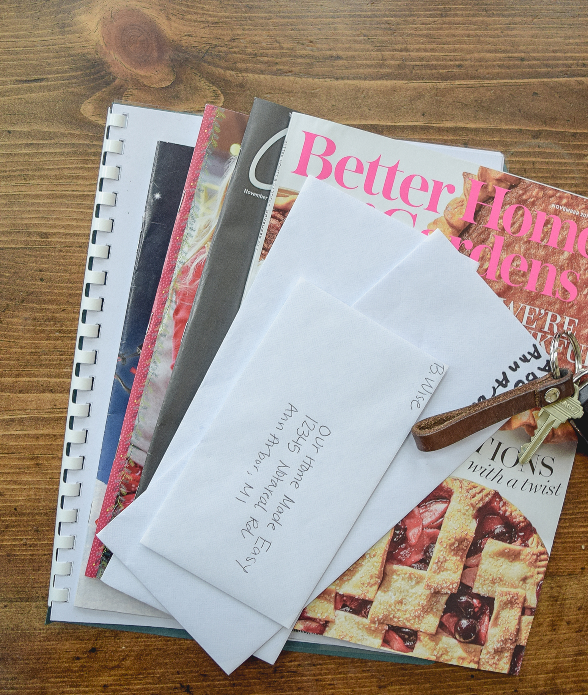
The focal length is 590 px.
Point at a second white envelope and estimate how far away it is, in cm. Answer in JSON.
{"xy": [293, 453], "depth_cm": 30.8}
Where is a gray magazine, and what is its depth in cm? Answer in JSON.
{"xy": [223, 271], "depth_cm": 32.0}
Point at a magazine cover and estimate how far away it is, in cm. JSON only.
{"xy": [172, 311], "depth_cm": 32.6}
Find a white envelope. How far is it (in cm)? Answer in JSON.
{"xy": [334, 268], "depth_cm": 31.9}
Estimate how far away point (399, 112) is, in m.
0.335
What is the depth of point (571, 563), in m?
0.327
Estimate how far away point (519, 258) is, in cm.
32.4
